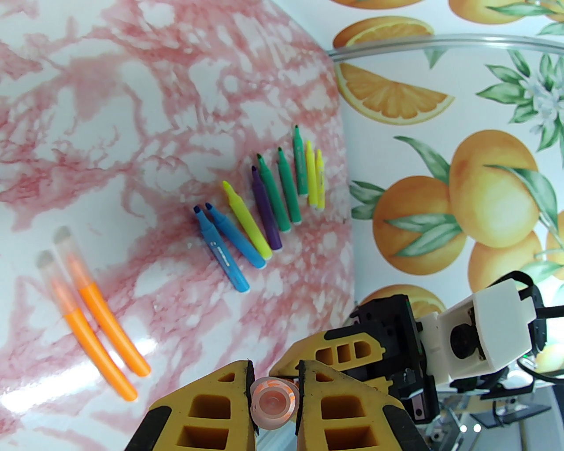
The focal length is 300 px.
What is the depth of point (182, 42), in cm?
26.2
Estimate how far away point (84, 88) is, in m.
0.17
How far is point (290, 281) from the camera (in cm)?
46.0
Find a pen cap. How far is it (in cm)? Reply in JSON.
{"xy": [61, 293], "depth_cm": 16.3}
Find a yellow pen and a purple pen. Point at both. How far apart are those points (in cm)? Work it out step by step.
Yellow pen: at (320, 166), depth ≈ 55.0 cm
Purple pen: at (263, 204), depth ≈ 38.3 cm
Offset across the image ≈ 13.1 cm
Depth offset = 55.0 - 38.3 = 16.7 cm
Distance = √(offset across the image² + depth offset²) = √(13.1² + 16.7²) = 21.2 cm
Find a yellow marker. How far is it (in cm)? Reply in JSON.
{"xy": [238, 205], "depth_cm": 33.3}
